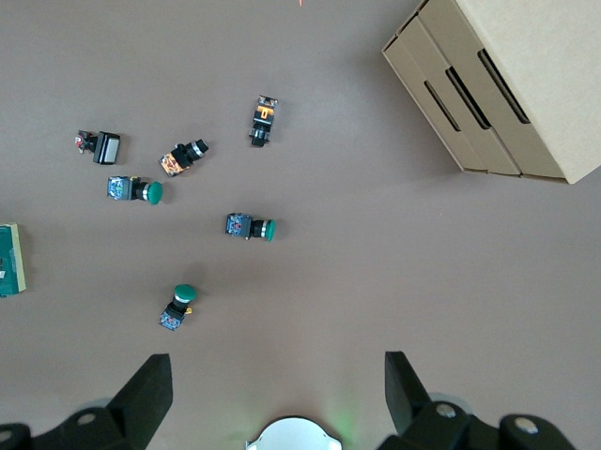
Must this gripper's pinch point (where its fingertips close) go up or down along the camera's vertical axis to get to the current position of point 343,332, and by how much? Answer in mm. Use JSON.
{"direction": "down", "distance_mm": 138}

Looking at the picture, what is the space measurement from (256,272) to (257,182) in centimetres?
16.0

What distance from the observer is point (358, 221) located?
0.634m

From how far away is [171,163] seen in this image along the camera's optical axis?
0.579 metres

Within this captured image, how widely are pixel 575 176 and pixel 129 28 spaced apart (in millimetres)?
637

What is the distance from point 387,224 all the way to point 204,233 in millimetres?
319

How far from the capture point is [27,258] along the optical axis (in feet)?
2.077

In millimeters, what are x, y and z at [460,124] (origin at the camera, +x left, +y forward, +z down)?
(-221, 505, -143)

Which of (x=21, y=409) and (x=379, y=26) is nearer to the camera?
(x=379, y=26)

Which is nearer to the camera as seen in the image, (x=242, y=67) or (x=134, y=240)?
(x=242, y=67)

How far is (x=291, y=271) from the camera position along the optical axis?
0.650 metres

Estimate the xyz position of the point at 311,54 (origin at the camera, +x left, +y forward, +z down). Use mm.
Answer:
(-13, 575, -273)

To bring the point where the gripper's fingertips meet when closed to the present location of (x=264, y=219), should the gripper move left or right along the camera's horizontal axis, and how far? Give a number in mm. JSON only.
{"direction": "left", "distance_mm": 56}

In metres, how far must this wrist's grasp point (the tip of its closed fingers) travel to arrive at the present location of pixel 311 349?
0.546

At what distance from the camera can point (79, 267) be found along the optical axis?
25.16 inches

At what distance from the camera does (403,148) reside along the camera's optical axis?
1.998 ft

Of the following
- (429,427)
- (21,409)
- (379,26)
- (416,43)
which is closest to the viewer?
(429,427)

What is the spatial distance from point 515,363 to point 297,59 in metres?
0.689

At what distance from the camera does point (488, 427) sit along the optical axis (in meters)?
0.105

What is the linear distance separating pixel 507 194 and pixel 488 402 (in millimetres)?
416

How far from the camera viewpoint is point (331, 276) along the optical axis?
2.143ft

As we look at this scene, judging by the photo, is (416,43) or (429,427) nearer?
(429,427)

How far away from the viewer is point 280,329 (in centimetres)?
67.2

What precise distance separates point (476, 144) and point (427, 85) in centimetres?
10.9

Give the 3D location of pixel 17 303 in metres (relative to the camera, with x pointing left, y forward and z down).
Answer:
(0.516, 0.650, 0.139)

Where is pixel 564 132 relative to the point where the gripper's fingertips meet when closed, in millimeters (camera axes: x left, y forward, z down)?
(-273, 196, -154)

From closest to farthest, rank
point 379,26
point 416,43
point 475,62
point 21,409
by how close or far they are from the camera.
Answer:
point 475,62, point 416,43, point 379,26, point 21,409
